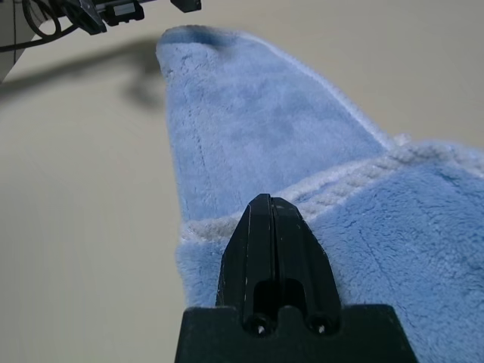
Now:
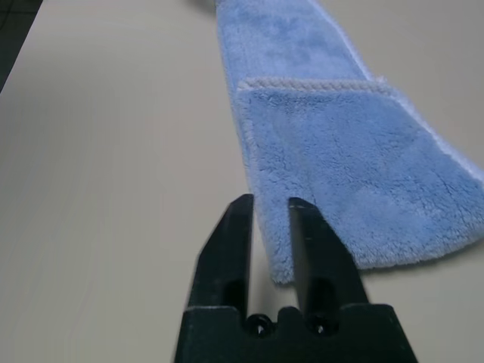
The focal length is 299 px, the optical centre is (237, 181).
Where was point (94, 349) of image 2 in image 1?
out of view
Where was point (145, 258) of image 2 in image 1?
out of view
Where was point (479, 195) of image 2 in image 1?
out of view
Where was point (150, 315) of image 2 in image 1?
out of view
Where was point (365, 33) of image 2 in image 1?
[358, 79]
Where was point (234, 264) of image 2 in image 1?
on the gripper
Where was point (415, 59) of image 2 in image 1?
[437, 98]
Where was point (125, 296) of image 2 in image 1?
out of view
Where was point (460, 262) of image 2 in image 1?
out of view
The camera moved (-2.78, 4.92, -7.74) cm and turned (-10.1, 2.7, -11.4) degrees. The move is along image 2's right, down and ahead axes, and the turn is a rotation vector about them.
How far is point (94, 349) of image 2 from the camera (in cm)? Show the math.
In image 1: out of view, so can't triangulate
Estimated depth ≈ 13.3 cm
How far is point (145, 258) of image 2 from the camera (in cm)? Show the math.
In image 1: out of view, so can't triangulate
Estimated depth ≈ 15.8 cm
